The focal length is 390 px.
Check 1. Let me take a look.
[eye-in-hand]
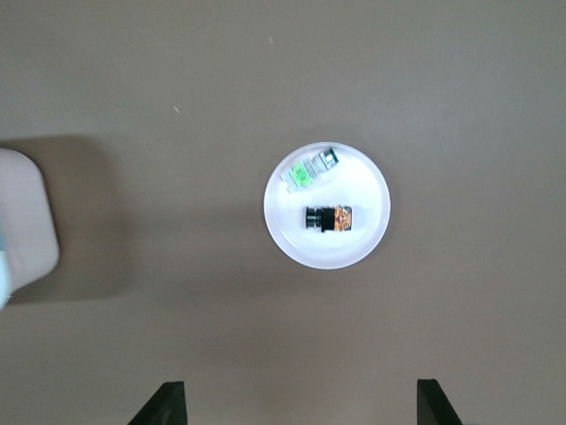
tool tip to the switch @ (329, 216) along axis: 0.412 meters
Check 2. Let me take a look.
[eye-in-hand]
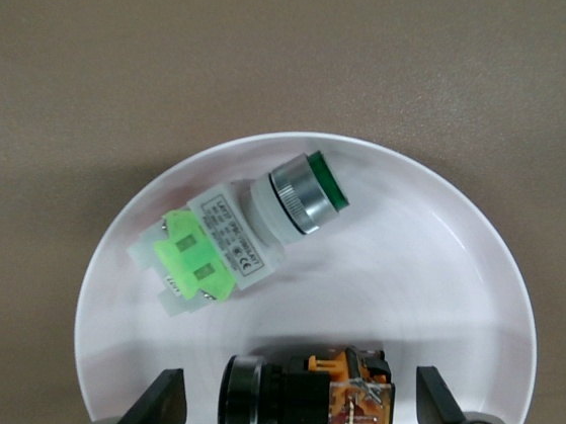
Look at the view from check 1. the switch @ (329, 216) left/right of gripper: Right
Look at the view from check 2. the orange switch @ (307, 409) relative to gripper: Right: 0.004 meters, down: 0.006 meters, back: 0.016 meters
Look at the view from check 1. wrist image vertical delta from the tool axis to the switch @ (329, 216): Up: 0.053 meters
